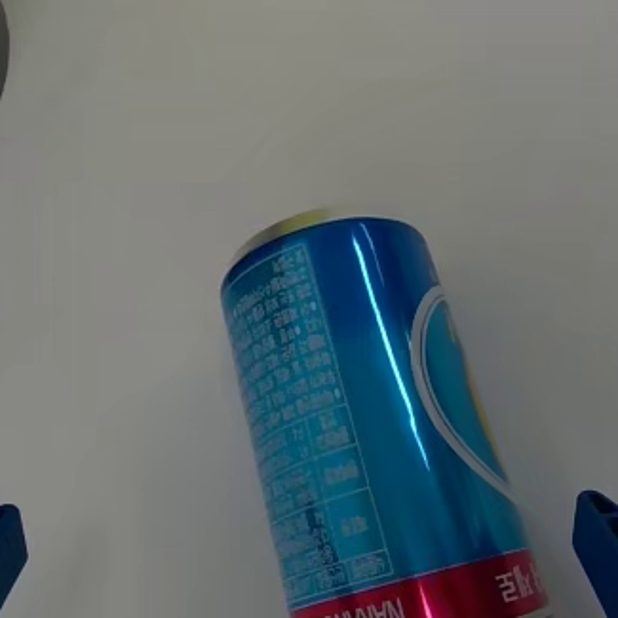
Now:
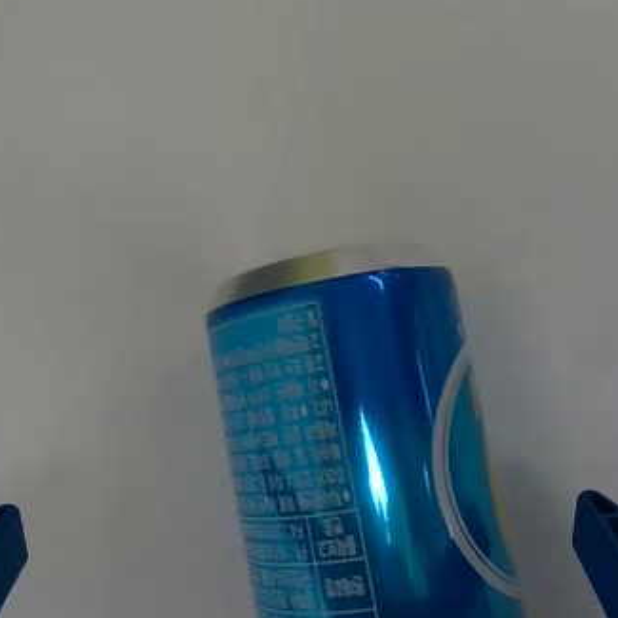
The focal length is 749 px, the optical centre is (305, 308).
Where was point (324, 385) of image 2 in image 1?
[312, 306]
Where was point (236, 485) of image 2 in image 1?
[249, 420]
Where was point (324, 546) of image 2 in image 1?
[321, 440]
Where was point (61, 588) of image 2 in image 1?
[103, 589]
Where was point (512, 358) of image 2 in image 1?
[496, 325]
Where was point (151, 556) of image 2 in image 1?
[185, 547]
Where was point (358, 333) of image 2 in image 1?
[338, 263]
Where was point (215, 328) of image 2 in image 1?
[226, 290]
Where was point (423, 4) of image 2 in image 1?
[391, 66]
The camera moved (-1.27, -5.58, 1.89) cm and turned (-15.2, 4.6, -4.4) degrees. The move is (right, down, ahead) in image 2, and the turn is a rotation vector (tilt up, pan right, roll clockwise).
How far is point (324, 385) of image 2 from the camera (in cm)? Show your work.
Match in image 1: (312, 306)
Lens distortion: small
With the camera's turn undone = (312, 306) rotated by (15.2, -4.6, 4.4) degrees = (259, 100)
Shift in y = 100 - 385 = -285 px
Pixels from centre = 100 - 308 = -208 px
Depth = (focal length * move down - pixels from centre * move ahead) / shift = (749 * (-5.58) - (-208) * 1.89) / (-285) = (-4179.42 - (-393.12)) / (-285) = -3786.3 / (-285) = 13.3 cm
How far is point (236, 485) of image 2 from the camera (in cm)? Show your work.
Match in image 1: (249, 420)
Lens distortion: small
With the camera's turn undone = (249, 420) rotated by (15.2, -4.6, 4.4) degrees = (187, 213)
Shift in y = 213 - 485 = -272 px
Pixels from centre = 213 - 308 = -95 px
Depth = (focal length * move down - pixels from centre * move ahead) / shift = (749 * (-5.58) - (-95) * 1.89) / (-272) = (-4179.42 - (-179.55)) / (-272) = -3999.87 / (-272) = 14.7 cm
